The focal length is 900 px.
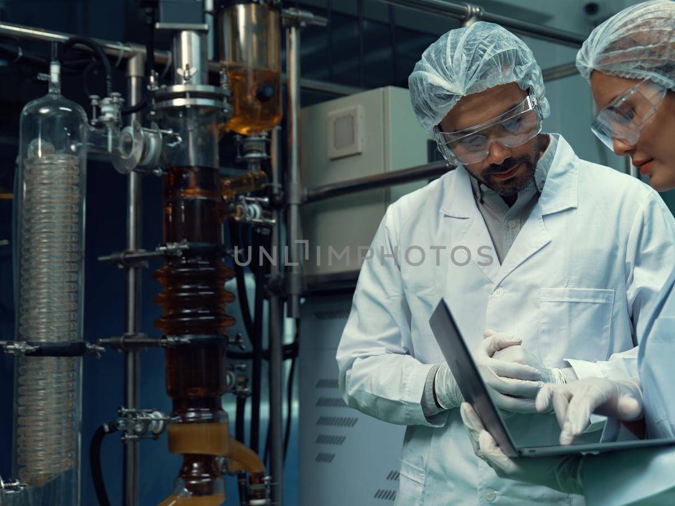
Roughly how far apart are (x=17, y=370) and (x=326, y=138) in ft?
3.00

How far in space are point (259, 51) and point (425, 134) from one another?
43 cm

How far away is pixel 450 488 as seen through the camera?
1372 mm

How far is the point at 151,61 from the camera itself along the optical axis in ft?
6.08

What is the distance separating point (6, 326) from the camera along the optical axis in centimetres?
202

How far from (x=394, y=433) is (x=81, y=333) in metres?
0.70

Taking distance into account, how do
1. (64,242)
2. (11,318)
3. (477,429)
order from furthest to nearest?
(11,318) > (64,242) > (477,429)

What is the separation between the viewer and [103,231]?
2182 mm

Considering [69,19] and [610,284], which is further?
[69,19]

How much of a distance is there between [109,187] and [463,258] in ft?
3.54

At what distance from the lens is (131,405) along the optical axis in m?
1.89

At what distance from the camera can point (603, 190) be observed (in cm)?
144

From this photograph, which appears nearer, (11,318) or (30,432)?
(30,432)

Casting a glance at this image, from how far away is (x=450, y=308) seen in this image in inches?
57.5

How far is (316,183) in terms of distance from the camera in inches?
86.0

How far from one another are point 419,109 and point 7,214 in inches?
41.4

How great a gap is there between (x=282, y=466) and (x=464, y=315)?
0.80m

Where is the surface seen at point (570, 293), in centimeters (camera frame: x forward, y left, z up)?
(136, -35, -6)

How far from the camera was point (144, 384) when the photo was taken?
2.22m

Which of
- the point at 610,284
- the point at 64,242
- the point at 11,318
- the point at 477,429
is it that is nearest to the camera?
the point at 477,429

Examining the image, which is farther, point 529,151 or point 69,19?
point 69,19

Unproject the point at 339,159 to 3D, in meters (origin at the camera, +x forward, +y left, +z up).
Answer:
(2.14, 0.00, 0.22)

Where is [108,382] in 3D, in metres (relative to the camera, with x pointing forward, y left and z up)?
(2.15, 0.54, -0.31)
